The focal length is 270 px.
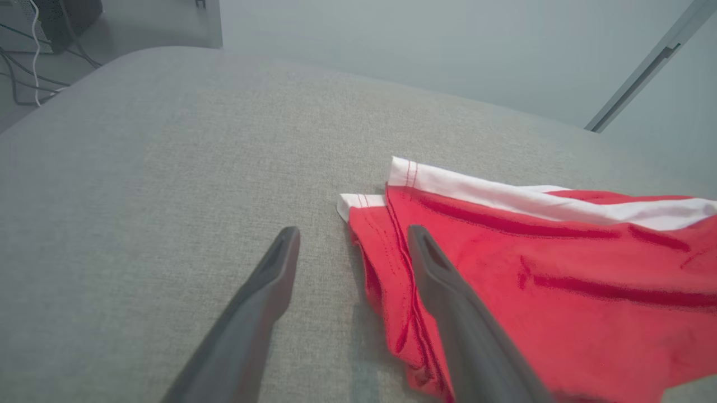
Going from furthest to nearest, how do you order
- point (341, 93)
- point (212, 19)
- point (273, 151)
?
point (212, 19), point (341, 93), point (273, 151)

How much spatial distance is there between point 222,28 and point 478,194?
0.666 metres

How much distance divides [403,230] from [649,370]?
0.149 metres

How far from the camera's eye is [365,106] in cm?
28.3

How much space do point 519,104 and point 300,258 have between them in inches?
30.33

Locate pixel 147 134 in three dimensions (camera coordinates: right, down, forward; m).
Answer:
(-0.155, -0.060, 0.198)

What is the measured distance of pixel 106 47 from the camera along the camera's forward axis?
1.074 meters

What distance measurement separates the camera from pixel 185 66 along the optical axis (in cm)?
27.1

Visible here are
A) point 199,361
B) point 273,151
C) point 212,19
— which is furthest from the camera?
point 212,19

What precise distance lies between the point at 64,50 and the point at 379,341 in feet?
4.905

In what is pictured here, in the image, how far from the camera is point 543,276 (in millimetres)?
165

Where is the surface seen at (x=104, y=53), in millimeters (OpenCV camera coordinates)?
(-1013, -651, 1042)

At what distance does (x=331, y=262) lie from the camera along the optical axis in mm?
159

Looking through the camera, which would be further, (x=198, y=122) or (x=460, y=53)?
(x=460, y=53)

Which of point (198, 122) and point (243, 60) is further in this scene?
point (243, 60)

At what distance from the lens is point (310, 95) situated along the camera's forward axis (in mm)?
276

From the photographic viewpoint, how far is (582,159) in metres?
0.312

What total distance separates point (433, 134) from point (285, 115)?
0.142m

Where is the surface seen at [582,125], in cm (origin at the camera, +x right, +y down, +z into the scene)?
(62.3, -25.2, 74.0)

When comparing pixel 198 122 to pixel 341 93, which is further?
pixel 341 93

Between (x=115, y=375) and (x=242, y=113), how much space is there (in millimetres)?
197

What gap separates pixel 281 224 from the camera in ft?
0.554

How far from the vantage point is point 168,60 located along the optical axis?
0.276 metres
